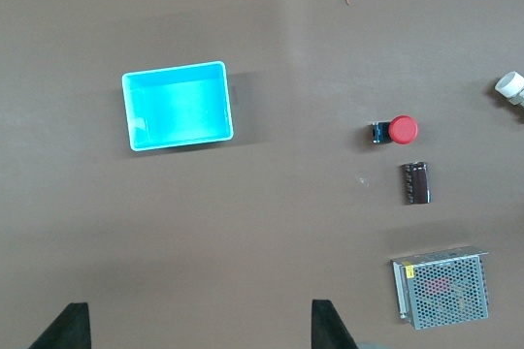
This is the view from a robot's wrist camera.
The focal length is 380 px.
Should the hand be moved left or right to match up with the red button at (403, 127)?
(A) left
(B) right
B
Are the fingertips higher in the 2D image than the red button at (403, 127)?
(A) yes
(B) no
B
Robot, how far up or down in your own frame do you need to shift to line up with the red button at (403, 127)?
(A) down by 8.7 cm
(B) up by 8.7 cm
B
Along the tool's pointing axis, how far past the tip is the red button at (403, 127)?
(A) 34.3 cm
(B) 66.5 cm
A
